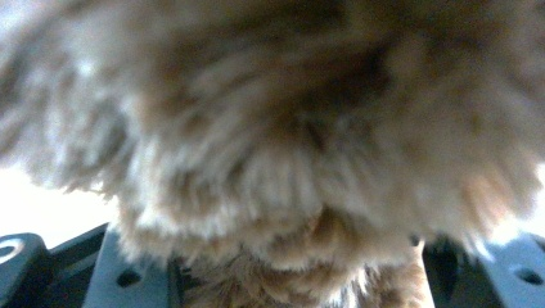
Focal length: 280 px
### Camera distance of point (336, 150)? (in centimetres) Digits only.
5.2

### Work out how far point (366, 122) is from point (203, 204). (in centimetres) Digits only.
3.4

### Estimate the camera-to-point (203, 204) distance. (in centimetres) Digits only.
5.4

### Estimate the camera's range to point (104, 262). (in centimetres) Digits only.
6.0

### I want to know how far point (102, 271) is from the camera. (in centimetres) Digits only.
5.8

